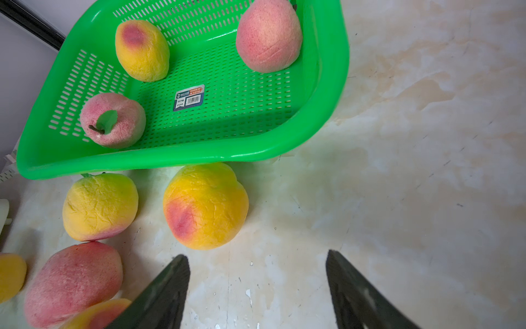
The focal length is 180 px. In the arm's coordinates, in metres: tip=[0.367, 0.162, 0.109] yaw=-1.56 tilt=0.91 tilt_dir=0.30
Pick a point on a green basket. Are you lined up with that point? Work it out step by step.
Green basket: pixel (260, 113)
Where the gripper would land if it went straight down: (291, 254)
Gap right in the image ≈ -0.028 m
Gap up in the image ≈ 0.152 m
Image right, in the arm's axes = (cos(yaw), sin(yaw)) = (cos(-1.56), sin(-1.56)) = (0.011, -1.000)
Image up, in the arm's axes = (-sin(yaw), cos(yaw)) = (1.000, 0.011)
Move = gap right × image right + gap up × image up = -0.028 × (0.011, -1.000) + 0.152 × (1.000, 0.011) = (0.152, 0.030) m
Goal = tip + move = (0.367, 0.162) + (0.152, 0.030) = (0.519, 0.192) m
Length of the move = √(0.152² + 0.030²) = 0.155 m
Lined up (within 0.02 m)? 0.155 ≥ 0.02, so no
